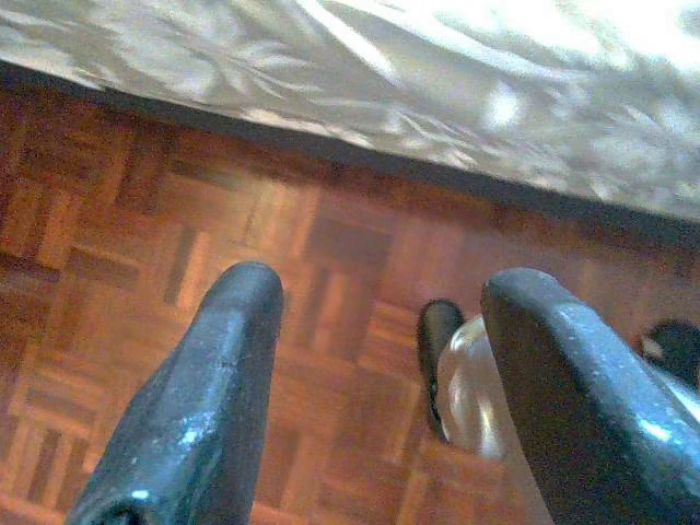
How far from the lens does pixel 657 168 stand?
1.236 feet

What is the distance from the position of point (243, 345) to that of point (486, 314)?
0.06 metres

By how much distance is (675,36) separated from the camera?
265mm

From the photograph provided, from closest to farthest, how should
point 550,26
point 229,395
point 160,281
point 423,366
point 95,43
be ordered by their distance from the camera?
point 229,395 < point 550,26 < point 95,43 < point 423,366 < point 160,281

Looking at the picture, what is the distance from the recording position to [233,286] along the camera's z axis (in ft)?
0.28

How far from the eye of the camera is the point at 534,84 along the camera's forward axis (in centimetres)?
31.5

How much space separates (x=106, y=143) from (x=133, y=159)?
0.06m

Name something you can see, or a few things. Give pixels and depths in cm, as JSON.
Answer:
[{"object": "parquet floor", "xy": [132, 219], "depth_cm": 73.7}]

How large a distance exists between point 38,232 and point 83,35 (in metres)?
0.47

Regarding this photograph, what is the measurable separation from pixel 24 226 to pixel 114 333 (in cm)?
25.4

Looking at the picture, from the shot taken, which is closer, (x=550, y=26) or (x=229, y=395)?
(x=229, y=395)

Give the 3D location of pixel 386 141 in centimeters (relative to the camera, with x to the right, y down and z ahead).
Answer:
(3.7, -13.0, 46.4)

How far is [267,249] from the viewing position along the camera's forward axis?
2.326ft

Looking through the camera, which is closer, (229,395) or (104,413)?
(229,395)

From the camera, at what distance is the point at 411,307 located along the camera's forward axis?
0.68m

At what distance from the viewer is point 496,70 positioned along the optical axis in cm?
31.2

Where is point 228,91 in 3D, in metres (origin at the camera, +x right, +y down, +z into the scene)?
(-0.126, -0.178, 0.449)

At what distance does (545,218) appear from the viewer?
0.66 meters
